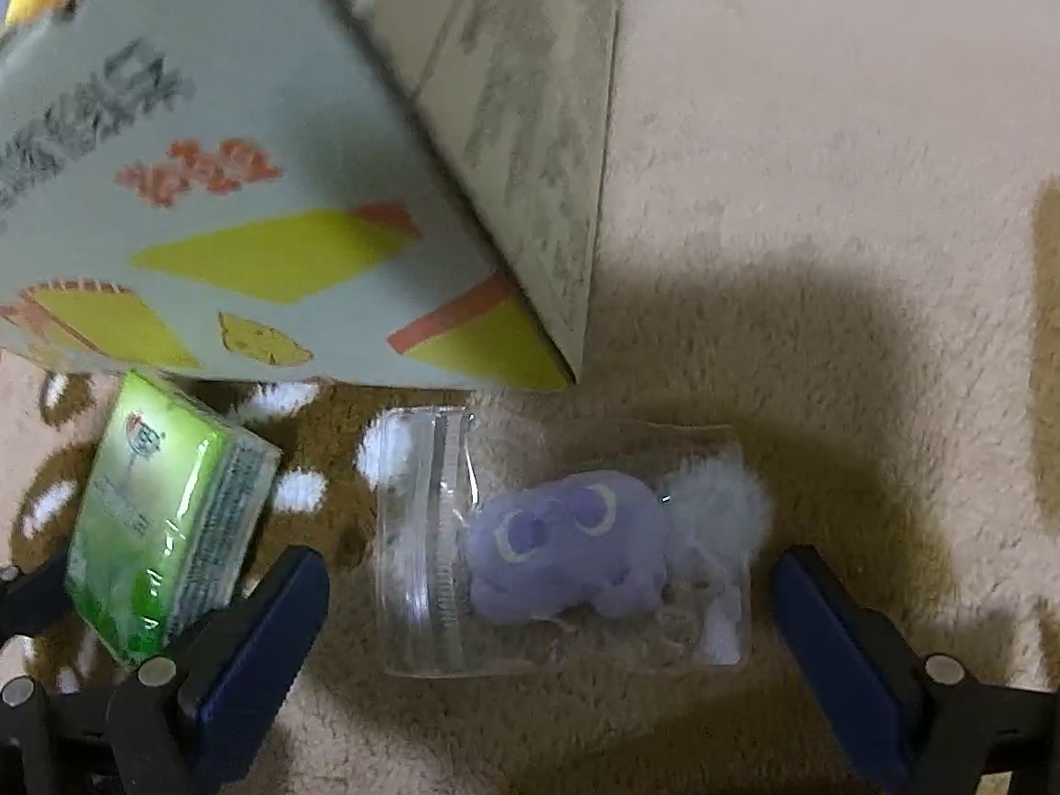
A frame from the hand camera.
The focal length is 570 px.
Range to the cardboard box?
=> 48 millimetres.
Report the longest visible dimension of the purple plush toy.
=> 40 millimetres.
